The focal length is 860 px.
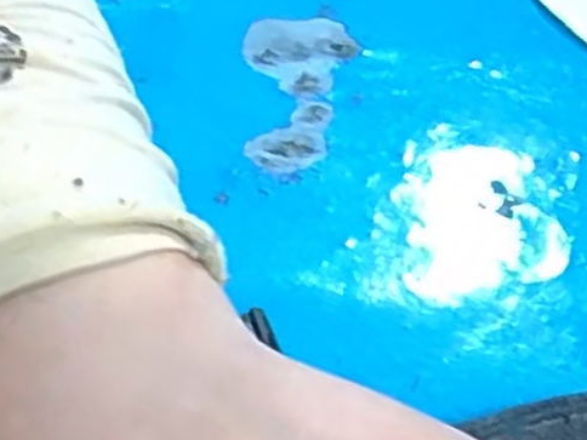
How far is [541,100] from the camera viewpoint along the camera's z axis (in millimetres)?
266

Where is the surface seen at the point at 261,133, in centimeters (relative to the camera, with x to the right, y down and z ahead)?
(-0.9, -2.6, 25.9)

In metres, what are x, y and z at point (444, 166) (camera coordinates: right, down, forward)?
(0.046, -0.016, 0.254)

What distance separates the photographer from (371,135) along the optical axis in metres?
0.262

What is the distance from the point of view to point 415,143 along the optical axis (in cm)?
26.0

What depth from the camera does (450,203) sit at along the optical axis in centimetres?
25.0

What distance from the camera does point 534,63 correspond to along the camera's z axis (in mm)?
273

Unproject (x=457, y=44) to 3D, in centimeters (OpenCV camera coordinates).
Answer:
(5.5, -5.9, 27.9)

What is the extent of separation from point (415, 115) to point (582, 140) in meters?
0.052

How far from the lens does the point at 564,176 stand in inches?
9.94

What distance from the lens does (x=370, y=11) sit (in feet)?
0.946

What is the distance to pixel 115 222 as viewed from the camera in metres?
0.147

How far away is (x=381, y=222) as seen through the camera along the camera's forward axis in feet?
0.817
